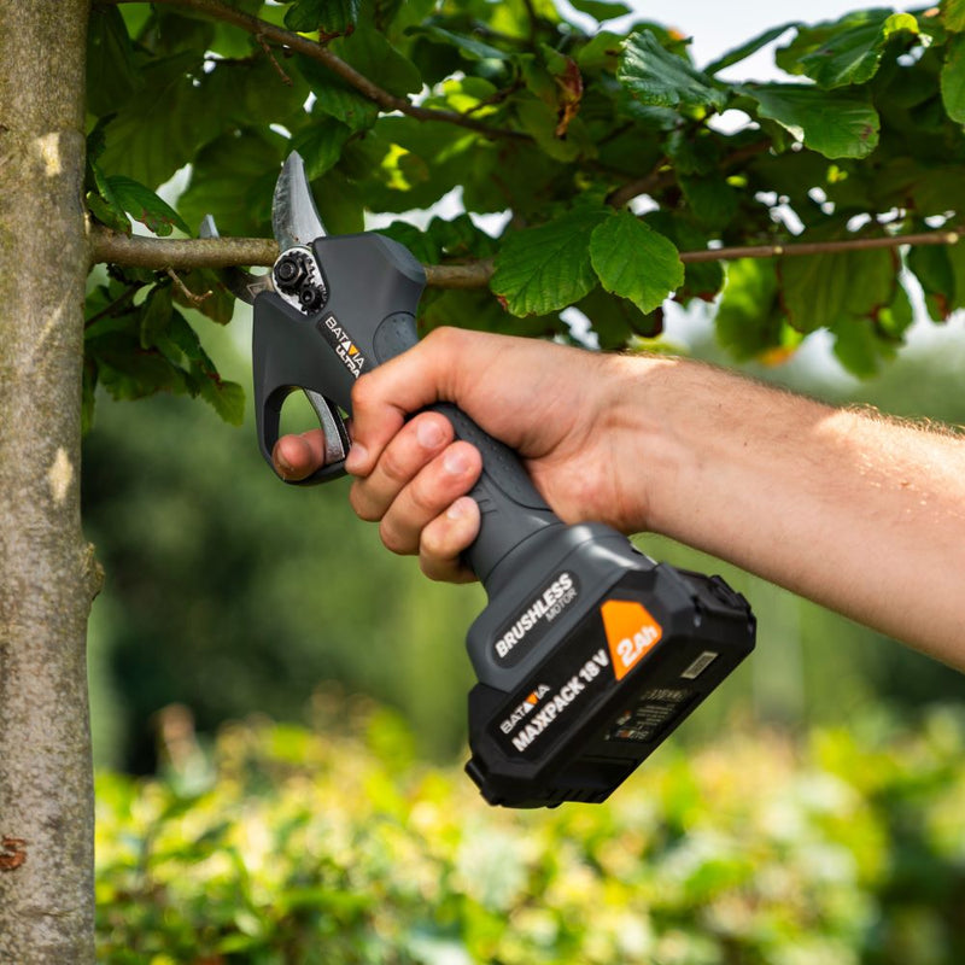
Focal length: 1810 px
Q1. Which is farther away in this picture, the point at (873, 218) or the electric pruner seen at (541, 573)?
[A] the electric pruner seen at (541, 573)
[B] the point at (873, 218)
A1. [B]

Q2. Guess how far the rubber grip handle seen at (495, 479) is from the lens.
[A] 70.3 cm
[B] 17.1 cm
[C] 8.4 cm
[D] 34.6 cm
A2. [A]

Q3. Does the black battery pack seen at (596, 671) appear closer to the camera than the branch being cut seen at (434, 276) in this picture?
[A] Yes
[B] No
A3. [A]

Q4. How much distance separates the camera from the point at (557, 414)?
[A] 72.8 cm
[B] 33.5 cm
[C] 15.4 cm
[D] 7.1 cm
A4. [A]

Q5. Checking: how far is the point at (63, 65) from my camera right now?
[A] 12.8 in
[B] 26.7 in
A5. [B]

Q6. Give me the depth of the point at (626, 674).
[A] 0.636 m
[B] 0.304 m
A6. [A]

